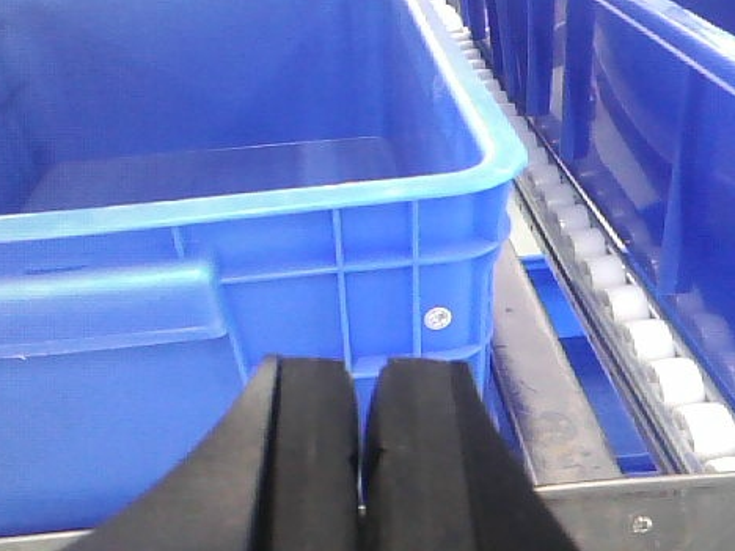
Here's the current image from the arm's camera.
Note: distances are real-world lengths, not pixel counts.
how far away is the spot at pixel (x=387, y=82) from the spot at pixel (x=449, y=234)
Roughly 38.6 cm.
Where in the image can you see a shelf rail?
(x=705, y=518)
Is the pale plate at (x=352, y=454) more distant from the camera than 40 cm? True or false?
Not in this picture.
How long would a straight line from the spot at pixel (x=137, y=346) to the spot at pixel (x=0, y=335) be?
Roughly 4.5 cm.
